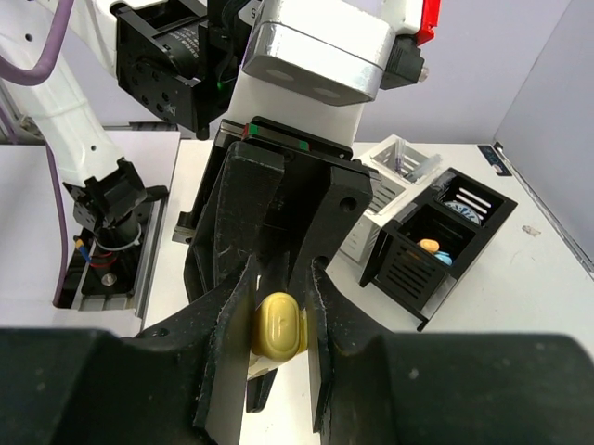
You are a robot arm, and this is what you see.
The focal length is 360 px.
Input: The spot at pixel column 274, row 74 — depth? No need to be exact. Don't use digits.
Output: Five inches.
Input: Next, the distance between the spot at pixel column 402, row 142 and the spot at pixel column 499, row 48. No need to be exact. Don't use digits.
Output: Fourteen inches.
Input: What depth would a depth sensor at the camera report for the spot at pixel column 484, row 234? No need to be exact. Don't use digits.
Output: Seventeen inches.
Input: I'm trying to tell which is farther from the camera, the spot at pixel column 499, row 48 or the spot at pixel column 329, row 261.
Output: The spot at pixel column 499, row 48.
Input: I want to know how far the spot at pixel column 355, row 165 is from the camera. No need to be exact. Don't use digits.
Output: Six inches.
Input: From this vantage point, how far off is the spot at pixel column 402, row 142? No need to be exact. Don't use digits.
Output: Twenty-two inches.
